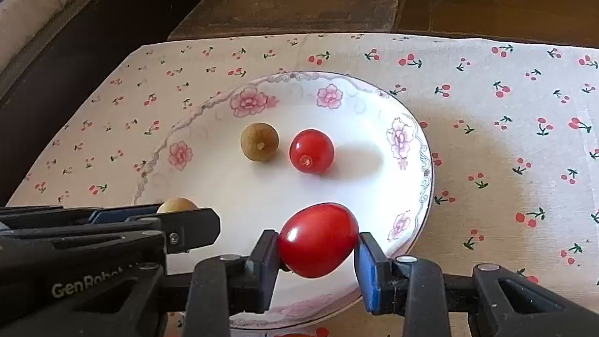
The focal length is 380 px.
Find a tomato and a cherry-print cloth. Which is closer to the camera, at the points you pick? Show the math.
Tomato: at (318, 238), depth ~ 13.3 cm
Cherry-print cloth: at (567, 167), depth ~ 21.0 cm
Compare the depths: 13.3 < 21.0
Closer to the camera: tomato
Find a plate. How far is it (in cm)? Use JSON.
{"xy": [380, 174], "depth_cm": 23.2}
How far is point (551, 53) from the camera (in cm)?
27.3
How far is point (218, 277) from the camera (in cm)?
8.6
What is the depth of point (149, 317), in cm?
7.1
